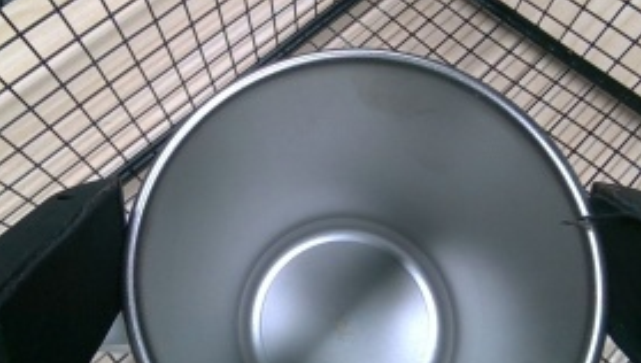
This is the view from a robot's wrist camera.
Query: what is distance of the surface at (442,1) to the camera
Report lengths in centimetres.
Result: 25.5
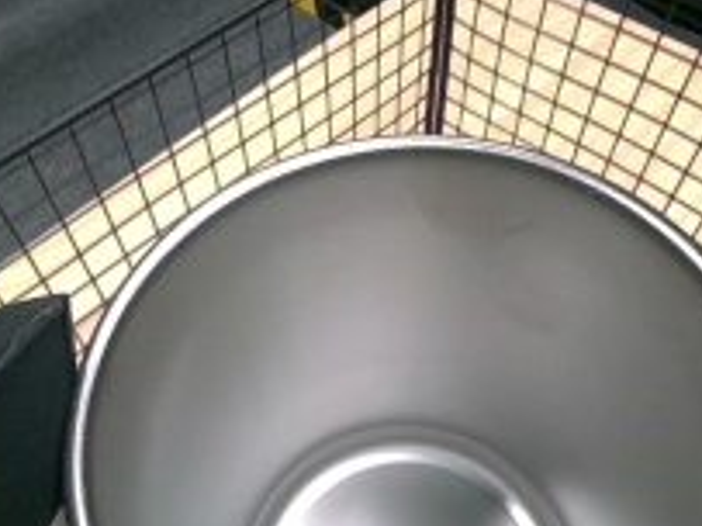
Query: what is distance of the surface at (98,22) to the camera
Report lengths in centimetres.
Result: 153.1
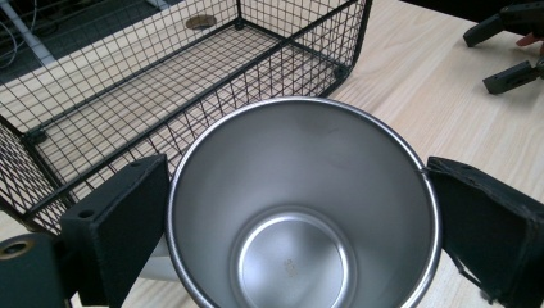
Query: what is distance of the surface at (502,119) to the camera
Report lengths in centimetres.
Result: 29.4
